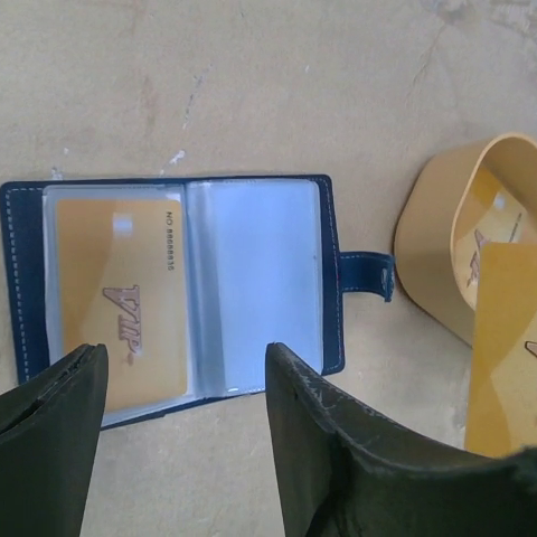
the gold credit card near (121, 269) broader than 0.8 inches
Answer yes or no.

Yes.

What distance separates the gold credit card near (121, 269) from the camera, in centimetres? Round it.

Approximately 19 centimetres.

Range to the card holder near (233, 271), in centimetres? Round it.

22 centimetres from the camera.

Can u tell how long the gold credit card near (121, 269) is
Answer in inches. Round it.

Approximately 3 inches.

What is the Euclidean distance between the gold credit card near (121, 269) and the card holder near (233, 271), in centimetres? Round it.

About 5 centimetres.

